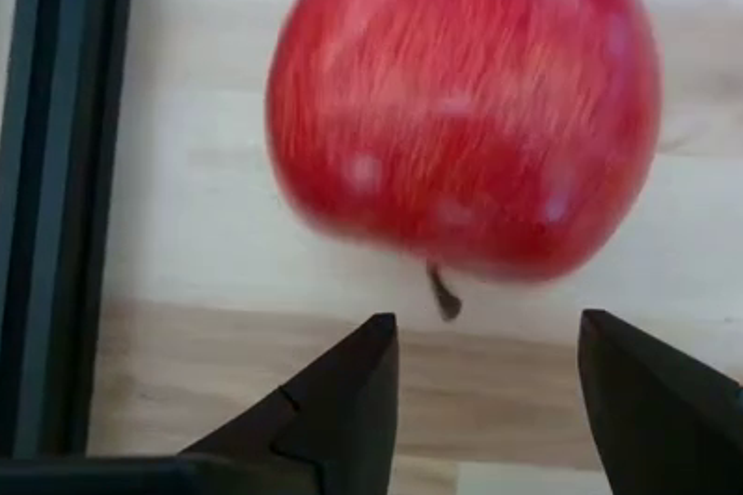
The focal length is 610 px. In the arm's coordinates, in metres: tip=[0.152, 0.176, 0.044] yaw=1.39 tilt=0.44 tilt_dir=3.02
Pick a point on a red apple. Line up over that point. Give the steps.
Red apple: at (464, 90)
Spot straight below the gripper: (475, 322)
Error right in the image ≈ -0.004 m
Error up in the image ≈ 0.041 m
Image right, in the arm's axes = (cos(yaw), sin(yaw)) = (cos(1.39), sin(1.39)) = (0.180, 0.984)
Image up, in the arm's axes = (-sin(yaw), cos(yaw)) = (-0.984, 0.180)
Move = error right × image right + error up × image up = -0.004 × (0.180, 0.984) + 0.041 × (-0.984, 0.180) = (-0.041, 0.003) m
Target = tip + move = (0.152, 0.176) + (-0.041, 0.003) = (0.111, 0.179) m
Length of the move = √((-0.041)² + 0.003²) = 0.041 m
Lined up to begin with (within 0.02 m)? 0.041 ≥ 0.02, so no
